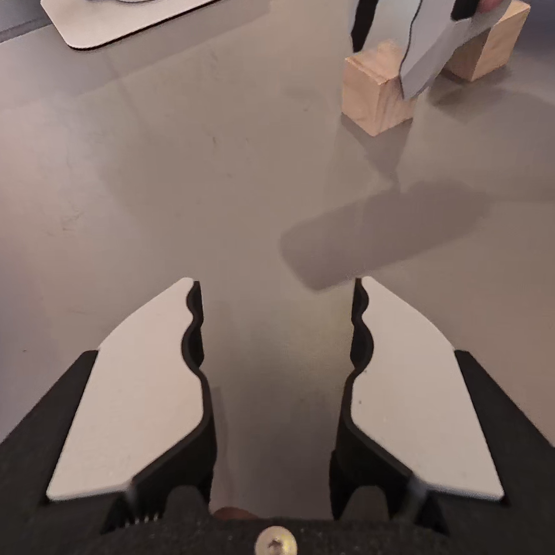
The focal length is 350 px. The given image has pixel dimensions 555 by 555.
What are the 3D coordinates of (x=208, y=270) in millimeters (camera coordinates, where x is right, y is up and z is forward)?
(-42, 3, 216)

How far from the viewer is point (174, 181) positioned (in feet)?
0.858

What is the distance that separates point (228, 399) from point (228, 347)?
2.8cm

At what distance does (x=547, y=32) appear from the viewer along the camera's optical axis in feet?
1.028

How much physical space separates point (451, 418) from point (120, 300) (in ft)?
0.629

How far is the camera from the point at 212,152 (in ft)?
0.902

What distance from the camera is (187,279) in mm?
121

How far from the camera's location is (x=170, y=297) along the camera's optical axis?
4.37 inches

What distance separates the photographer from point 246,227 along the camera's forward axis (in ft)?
0.758

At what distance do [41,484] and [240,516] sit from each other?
0.110 metres

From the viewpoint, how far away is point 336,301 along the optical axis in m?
0.195

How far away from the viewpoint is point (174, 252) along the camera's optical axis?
0.743ft

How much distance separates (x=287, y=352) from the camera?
182mm

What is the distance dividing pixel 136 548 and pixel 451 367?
0.074 meters

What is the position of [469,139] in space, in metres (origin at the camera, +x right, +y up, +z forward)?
(0.134, 0.095, 0.254)

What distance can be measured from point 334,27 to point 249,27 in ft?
0.275

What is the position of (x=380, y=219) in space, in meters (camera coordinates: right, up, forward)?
(0.064, 0.035, 0.224)

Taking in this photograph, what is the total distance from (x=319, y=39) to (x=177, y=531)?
1.294ft
